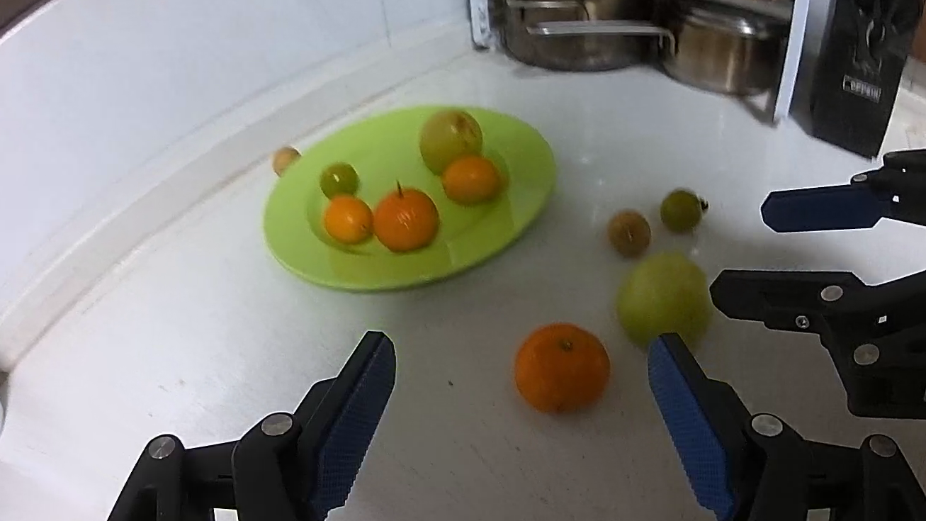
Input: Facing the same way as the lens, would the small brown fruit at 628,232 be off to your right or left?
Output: Right
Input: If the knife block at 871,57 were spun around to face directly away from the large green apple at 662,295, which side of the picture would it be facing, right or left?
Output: Right
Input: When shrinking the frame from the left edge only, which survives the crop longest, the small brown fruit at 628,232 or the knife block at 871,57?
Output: The knife block
